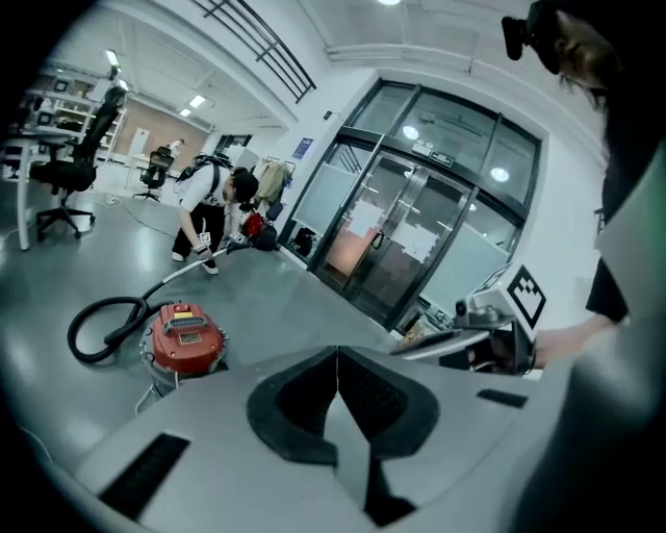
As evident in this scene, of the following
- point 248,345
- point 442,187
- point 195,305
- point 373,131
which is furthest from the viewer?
point 373,131

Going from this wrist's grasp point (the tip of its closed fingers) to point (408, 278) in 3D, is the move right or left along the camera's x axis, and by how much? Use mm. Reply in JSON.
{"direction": "right", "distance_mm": 1040}

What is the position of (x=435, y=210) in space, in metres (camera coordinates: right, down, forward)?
(1.461, -0.831, 2.053)

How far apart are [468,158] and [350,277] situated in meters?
2.956

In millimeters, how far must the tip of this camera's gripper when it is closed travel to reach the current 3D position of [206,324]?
564

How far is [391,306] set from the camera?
229.1 cm

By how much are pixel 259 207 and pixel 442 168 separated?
3.253 metres

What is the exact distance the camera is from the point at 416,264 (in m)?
2.154

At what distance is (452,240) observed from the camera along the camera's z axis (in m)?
1.911

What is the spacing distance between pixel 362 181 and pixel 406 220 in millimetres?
1009

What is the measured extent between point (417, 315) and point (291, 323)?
179.1cm

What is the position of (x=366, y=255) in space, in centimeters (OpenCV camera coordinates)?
(46.5, -17.1, 246.3)

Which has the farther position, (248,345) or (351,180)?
(351,180)

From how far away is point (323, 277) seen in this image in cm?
278.2

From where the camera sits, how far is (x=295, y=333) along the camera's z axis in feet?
4.195

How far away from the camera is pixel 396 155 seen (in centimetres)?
224.1

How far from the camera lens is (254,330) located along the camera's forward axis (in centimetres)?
105.3

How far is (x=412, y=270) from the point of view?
217.9 cm

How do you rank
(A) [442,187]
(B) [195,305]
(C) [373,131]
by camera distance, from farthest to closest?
(C) [373,131] > (A) [442,187] > (B) [195,305]

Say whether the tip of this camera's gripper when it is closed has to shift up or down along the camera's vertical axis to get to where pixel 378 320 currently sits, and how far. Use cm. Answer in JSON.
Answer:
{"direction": "down", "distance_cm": 80.0}

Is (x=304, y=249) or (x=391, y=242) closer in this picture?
(x=391, y=242)

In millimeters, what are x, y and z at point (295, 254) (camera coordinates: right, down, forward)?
(-836, -232, 3011)

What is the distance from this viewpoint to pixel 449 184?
1.946 metres

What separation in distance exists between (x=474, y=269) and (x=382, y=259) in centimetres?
135.5

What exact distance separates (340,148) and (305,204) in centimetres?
136.4

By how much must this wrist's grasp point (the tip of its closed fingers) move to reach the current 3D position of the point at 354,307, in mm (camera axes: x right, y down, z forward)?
(264, 620, 2380)
